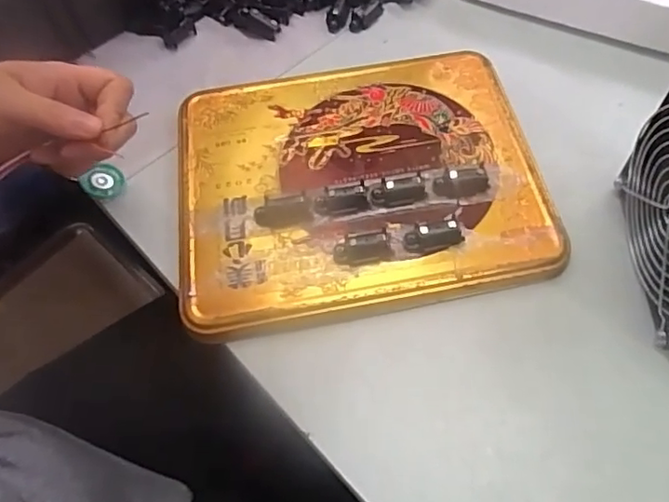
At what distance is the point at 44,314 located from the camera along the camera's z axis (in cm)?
94.3

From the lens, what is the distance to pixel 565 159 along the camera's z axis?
0.391m

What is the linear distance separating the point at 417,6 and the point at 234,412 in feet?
1.278

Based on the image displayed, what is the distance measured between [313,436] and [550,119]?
276mm

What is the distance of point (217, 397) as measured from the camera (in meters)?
0.522

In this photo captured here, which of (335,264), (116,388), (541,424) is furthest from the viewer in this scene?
(116,388)

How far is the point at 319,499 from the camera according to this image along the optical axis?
482 mm

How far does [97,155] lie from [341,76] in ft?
0.613

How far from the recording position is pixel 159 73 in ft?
1.527

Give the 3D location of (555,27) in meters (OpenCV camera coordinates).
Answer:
(0.184, -0.186, 0.448)

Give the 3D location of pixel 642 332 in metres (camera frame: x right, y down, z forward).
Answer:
(0.178, 0.046, 0.325)

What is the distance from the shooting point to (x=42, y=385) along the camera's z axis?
1.689ft

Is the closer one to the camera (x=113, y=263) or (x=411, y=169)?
(x=411, y=169)

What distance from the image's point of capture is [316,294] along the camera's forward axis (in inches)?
13.50

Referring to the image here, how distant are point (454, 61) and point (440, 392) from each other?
24.8 cm

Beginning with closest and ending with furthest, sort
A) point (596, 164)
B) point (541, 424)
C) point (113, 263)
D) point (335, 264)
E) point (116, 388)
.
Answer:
point (541, 424) → point (335, 264) → point (596, 164) → point (116, 388) → point (113, 263)

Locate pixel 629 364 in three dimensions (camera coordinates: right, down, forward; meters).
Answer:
(0.166, 0.063, 0.318)

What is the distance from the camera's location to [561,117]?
1.340ft

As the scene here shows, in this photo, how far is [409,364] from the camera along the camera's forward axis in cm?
33.0

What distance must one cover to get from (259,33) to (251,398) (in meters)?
0.315

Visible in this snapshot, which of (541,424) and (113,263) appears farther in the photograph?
(113,263)

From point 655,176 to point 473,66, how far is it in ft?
0.553

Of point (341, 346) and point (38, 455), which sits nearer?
point (341, 346)
